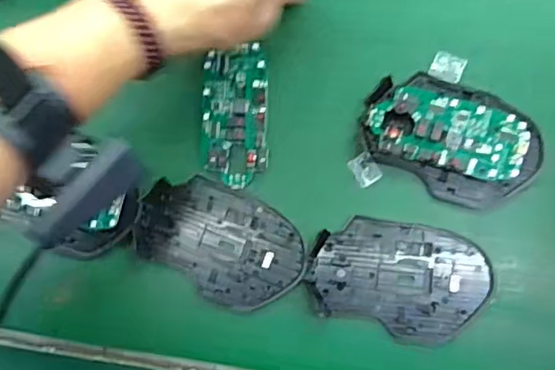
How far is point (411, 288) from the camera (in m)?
0.351
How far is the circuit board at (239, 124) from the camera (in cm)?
36.7
